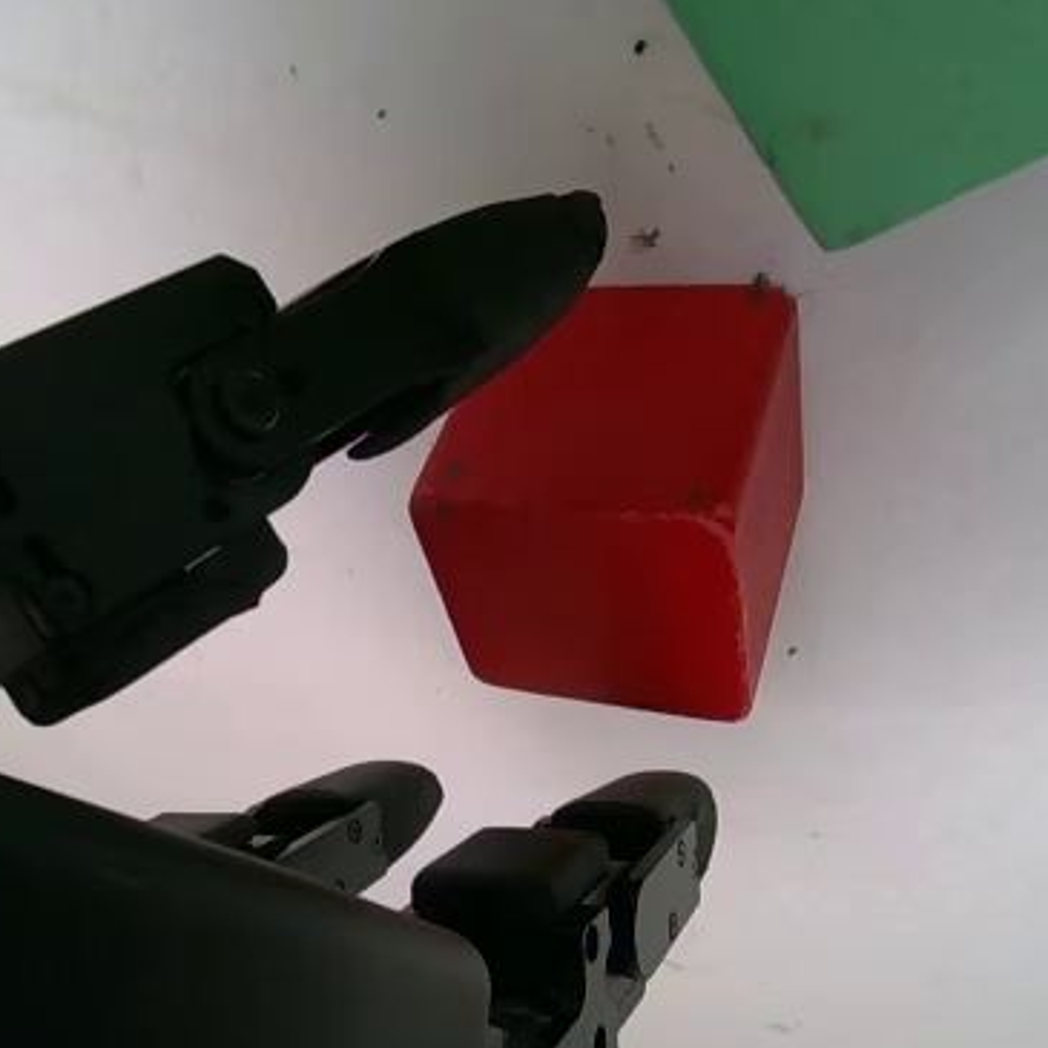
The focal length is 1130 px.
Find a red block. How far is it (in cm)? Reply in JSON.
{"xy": [613, 503], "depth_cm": 15.1}
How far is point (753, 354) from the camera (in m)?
0.16
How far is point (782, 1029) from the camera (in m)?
0.40
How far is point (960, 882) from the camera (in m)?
0.28
